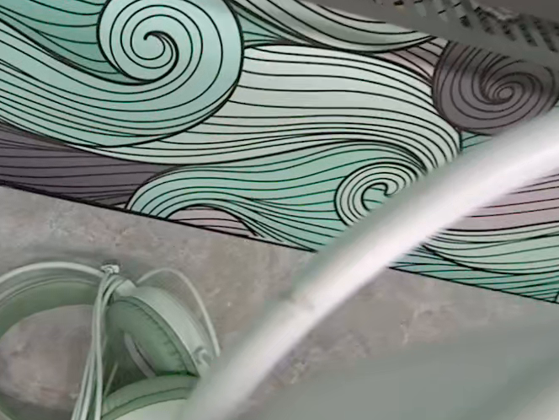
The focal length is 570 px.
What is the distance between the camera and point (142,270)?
about 58.3 centimetres

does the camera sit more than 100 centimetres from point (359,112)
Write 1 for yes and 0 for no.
0

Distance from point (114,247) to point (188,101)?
about 16.4 centimetres

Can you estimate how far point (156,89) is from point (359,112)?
about 20.3 centimetres

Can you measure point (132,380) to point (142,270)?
about 17.7 centimetres

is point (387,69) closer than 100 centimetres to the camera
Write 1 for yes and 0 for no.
1

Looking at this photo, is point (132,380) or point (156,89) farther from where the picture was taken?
point (156,89)

